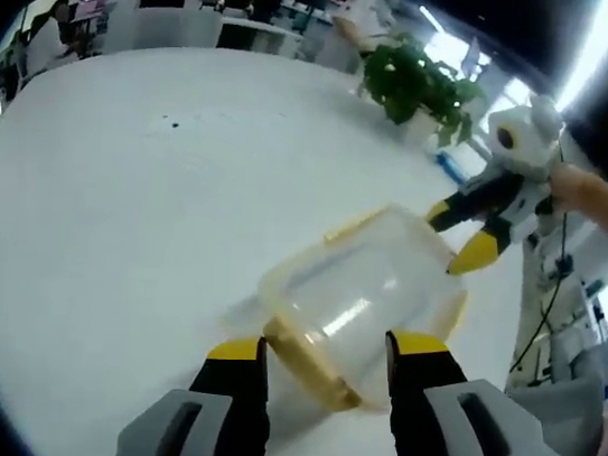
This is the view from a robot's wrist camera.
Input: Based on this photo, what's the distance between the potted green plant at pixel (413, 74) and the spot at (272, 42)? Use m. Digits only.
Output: 2.955
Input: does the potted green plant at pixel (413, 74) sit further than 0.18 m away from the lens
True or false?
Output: True
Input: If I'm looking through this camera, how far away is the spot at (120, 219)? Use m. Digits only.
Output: 0.180
